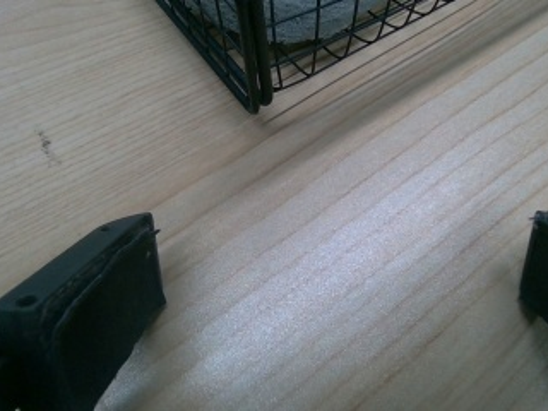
### Camera distance of the surface at (x=422, y=177)? Roughly is fine.
110 mm

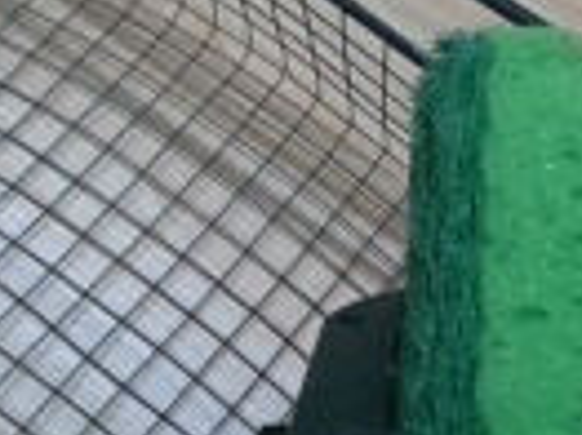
### Camera distance of the surface at (x=184, y=321)? Roughly is fine.
277 mm

